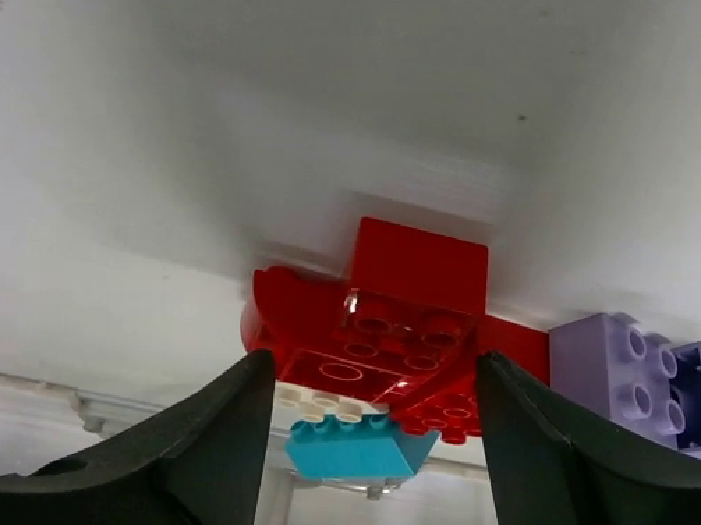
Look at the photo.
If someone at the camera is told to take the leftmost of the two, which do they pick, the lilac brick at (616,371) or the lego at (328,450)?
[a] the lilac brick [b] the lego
[b]
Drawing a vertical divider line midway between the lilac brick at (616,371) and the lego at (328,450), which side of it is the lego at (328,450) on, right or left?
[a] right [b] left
[b]
